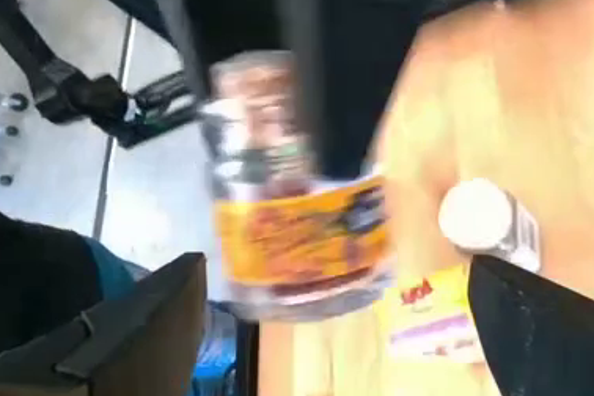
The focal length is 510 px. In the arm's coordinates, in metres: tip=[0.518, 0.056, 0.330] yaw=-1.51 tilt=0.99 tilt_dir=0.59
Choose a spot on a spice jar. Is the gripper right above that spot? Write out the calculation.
Spice jar: pixel (302, 227)
Spot straight below the gripper: (343, 277)
Offset right in the picture: about -0.003 m
Offset up in the picture: about 0.009 m
Picture right, in the arm's axes = (cos(yaw), sin(yaw)) = (cos(-1.51), sin(-1.51)) = (0.061, -0.998)
Picture up, in the arm's axes = (-sin(yaw), cos(yaw)) = (0.998, 0.061)
Move = offset right * picture right + offset up * picture up = -0.003 * (0.061, -0.998) + 0.009 * (0.998, 0.061) = (0.009, 0.004) m
Goal = tip + move = (0.518, 0.056) + (0.009, 0.004) = (0.527, 0.060) m
Distance to move = sqrt(0.009^2 + 0.004^2) = 0.010 m
Lined up (within 0.02 m)? 0.010 < 0.02, so yes
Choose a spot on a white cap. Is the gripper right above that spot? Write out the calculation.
White cap: pixel (476, 208)
Spot straight below the gripper: (343, 277)
Offset right in the picture: about -0.036 m (as if seen from straight overhead; perspective puts the point's pixel right of the landing spot)
Offset up in the picture: about 0.105 m
Picture right, in the arm's axes = (cos(yaw), sin(yaw)) = (cos(-1.51), sin(-1.51)) = (0.061, -0.998)
Picture up, in the arm's axes = (-sin(yaw), cos(yaw)) = (0.998, 0.061)
Move = offset right * picture right + offset up * picture up = -0.036 * (0.061, -0.998) + 0.105 * (0.998, 0.061) = (0.103, 0.042) m
Goal = tip + move = (0.518, 0.056) + (0.103, 0.042) = (0.621, 0.098) m
Distance to move = sqrt(0.103^2 + 0.042^2) = 0.111 m
Lined up (within 0.02 m)? 0.111 >= 0.02, so no
